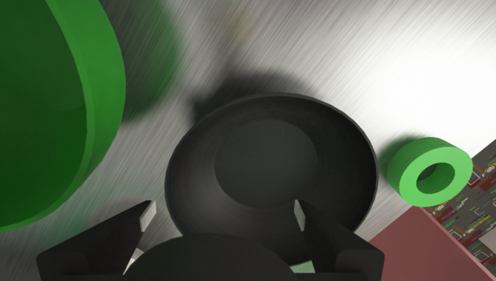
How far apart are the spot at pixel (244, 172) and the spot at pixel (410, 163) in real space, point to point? About 0.14m.
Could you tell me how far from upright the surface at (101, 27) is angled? About 8°.
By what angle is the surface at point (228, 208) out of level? About 39°.
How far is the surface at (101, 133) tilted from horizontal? About 89°.
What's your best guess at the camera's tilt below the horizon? About 65°.
